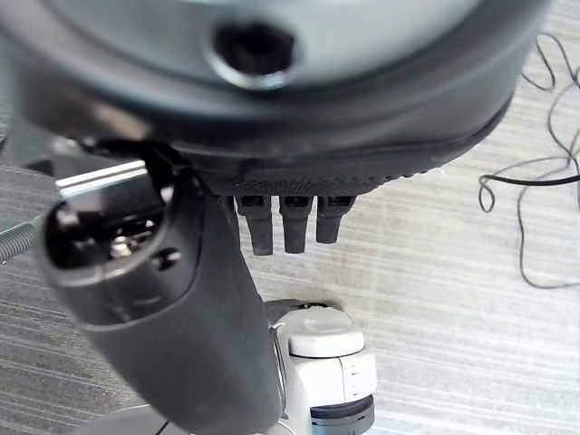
Range to point (473, 249)? Answer in a sentence. It's roughly 65.3 cm from the lens.
In this picture, how far from the camera is point (99, 259)? Answer in a sentence. Point (99, 259) sits about 5.0 cm away.
Camera distance of point (176, 313)? Tell me briefly. Maybe 5.6 cm.
Nearer to camera: point (246, 329), or point (497, 410)? Tell me briefly. Point (246, 329).
For this photo, is point (556, 281) or point (501, 72) closer to the camera? Tell me briefly. Should be point (501, 72).
If I drew a straight line from point (501, 72) to point (176, 313), how long would it be? Tell me briefly. approx 8.7 cm
